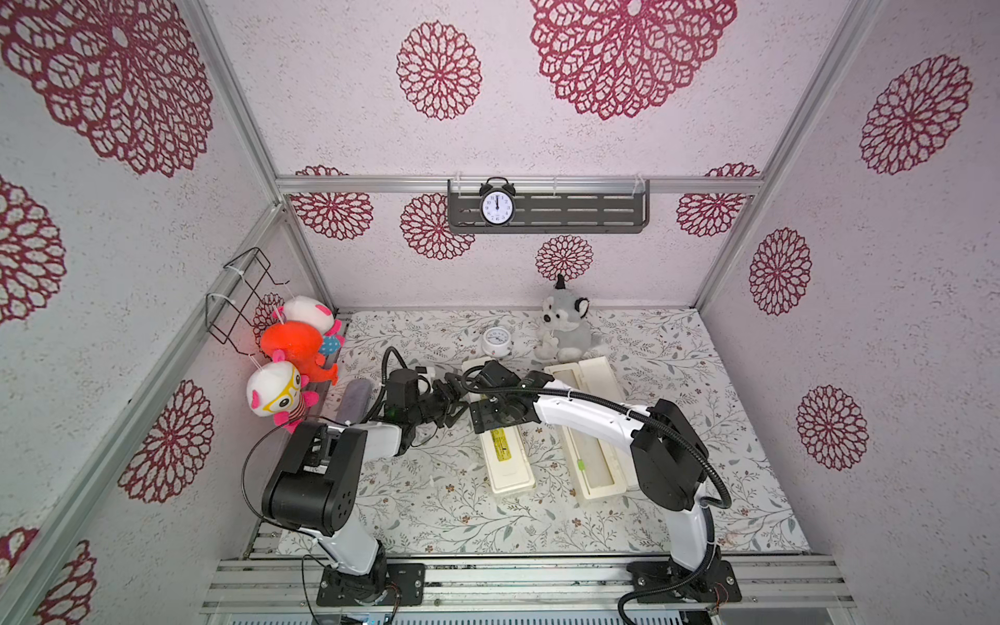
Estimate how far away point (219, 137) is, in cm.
77.7
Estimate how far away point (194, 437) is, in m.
0.72
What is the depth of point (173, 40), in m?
0.67
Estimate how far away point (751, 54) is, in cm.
76.3
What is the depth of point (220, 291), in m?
0.76
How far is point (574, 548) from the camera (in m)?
0.80
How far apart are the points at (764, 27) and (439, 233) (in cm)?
80.5
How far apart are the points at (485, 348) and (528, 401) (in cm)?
49.7
